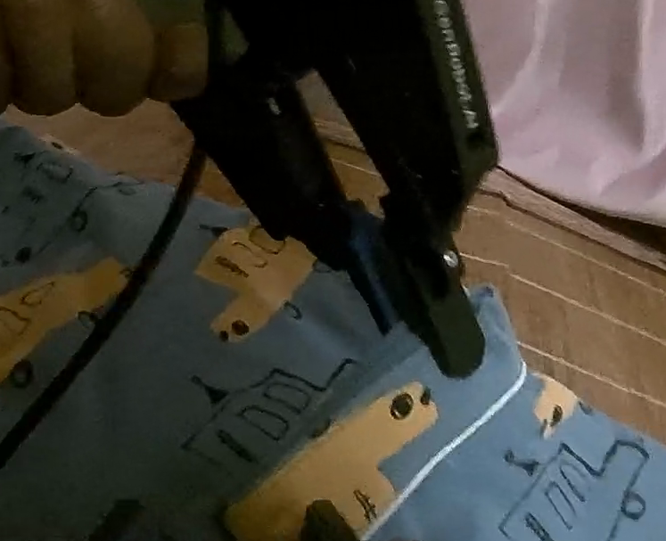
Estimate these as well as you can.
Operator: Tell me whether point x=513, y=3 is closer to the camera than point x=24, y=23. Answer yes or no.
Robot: no
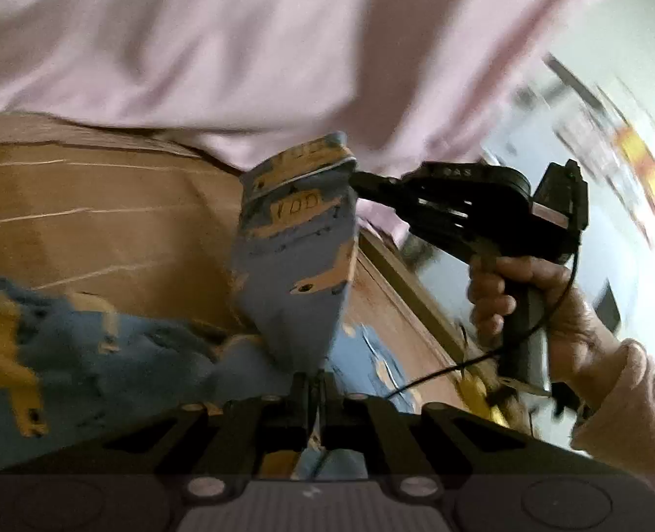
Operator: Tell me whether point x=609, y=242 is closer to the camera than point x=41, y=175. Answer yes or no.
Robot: no
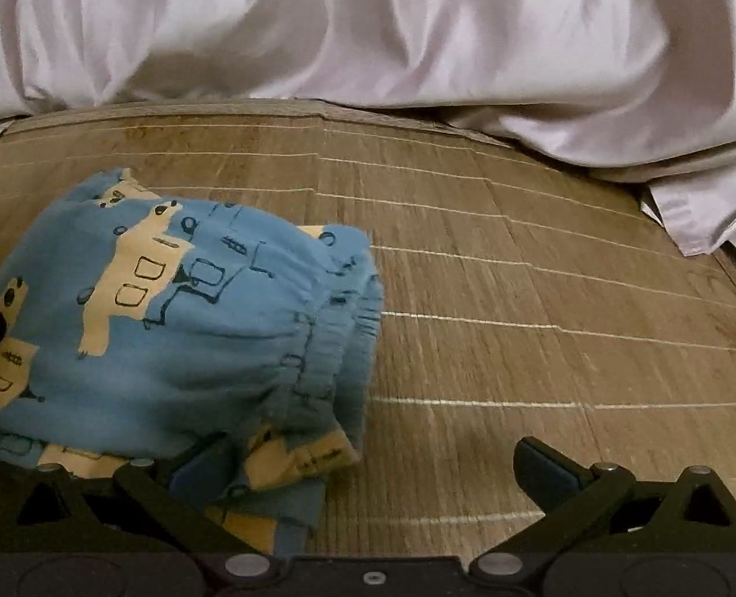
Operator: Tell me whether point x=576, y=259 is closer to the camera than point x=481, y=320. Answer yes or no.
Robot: no
